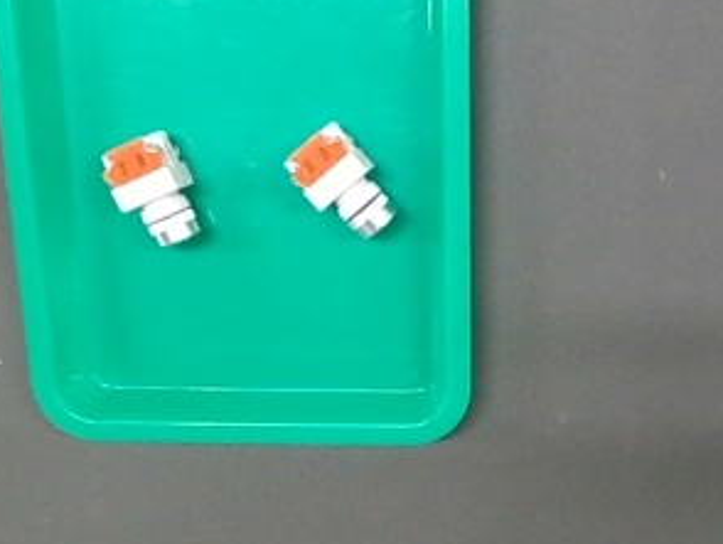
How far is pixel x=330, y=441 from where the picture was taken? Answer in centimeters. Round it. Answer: Its depth is about 58 cm.
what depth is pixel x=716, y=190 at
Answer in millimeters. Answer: Roughly 537 mm from the viewpoint.
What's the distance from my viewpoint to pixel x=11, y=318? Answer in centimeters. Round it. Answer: 63 cm from the camera.
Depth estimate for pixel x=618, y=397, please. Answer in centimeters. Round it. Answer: About 57 cm from the camera.
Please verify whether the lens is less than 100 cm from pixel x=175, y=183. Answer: yes
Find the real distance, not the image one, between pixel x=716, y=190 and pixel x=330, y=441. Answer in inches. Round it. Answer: I get 11 in.
